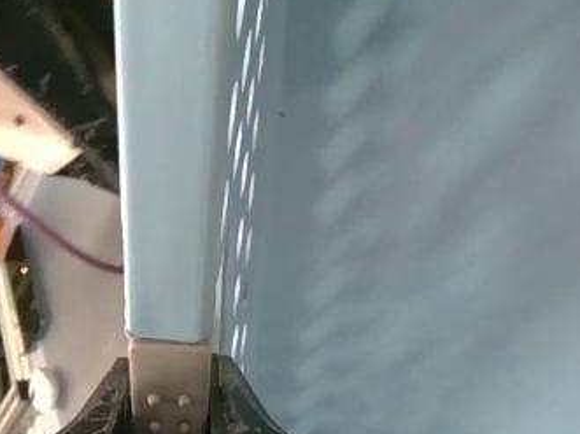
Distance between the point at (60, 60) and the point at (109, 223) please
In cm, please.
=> 66.0 cm.
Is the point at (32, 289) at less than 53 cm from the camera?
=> No.
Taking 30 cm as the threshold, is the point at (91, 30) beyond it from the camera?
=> No.
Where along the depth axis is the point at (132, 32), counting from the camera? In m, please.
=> 0.084 m.
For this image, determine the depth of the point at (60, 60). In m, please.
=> 0.154 m.
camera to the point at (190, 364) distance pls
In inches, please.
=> 4.2 in.
